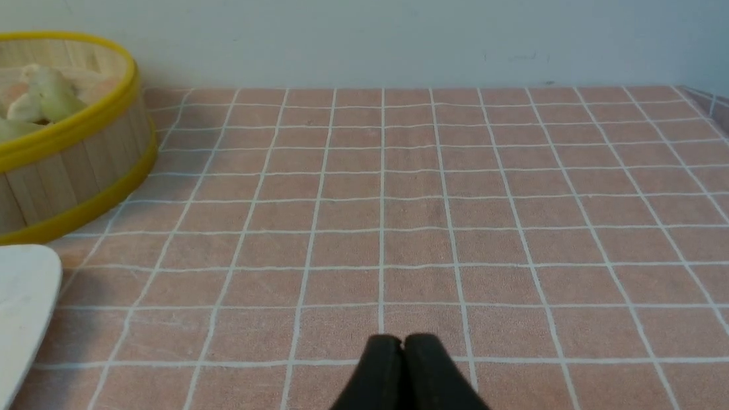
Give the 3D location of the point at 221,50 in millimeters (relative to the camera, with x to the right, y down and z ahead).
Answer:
(-142, -153, 608)

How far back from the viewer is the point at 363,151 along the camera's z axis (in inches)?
20.04

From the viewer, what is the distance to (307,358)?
0.320 metres

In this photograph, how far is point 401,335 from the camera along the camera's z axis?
0.329m

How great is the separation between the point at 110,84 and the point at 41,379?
285mm

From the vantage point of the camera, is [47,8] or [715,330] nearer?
[715,330]

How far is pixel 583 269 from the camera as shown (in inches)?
14.62

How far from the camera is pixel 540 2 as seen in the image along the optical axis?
22.24 inches

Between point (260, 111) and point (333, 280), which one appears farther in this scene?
point (260, 111)

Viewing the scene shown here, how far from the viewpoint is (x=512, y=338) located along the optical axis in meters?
0.326

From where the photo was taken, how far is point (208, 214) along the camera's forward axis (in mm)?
438

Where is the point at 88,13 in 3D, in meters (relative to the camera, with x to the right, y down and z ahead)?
(-0.266, -0.184, 0.595)

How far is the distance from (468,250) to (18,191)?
29.2cm

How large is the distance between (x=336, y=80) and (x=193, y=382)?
1.256 ft

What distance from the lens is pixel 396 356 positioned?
103mm

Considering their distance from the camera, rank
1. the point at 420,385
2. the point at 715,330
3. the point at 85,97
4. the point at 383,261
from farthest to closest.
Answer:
1. the point at 85,97
2. the point at 383,261
3. the point at 715,330
4. the point at 420,385

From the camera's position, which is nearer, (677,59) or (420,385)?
(420,385)

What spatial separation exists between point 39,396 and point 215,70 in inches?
15.39

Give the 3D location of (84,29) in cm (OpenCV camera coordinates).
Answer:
(-27.3, -17.2, 60.5)

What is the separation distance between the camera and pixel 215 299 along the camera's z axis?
0.361 m

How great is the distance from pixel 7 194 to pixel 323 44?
0.318m

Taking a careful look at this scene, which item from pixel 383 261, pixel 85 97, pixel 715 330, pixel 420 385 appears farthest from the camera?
pixel 85 97

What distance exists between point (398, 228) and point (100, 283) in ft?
0.636
